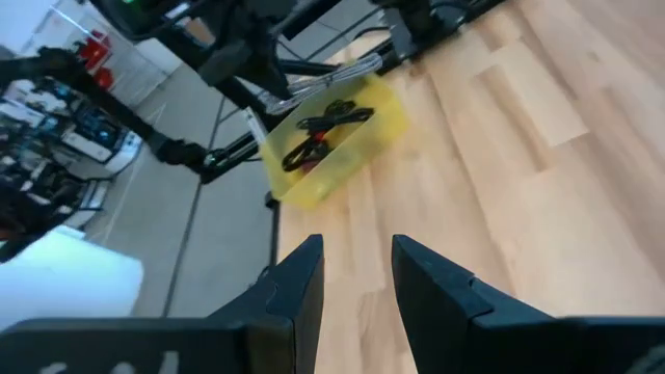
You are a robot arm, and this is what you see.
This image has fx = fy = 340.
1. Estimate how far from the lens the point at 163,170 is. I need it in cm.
367.4
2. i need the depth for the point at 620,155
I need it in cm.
34.1
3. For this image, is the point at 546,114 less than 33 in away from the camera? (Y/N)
Y.
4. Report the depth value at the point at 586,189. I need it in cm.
34.5
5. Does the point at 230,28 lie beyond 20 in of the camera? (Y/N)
N.
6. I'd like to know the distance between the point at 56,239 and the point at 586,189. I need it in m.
2.987
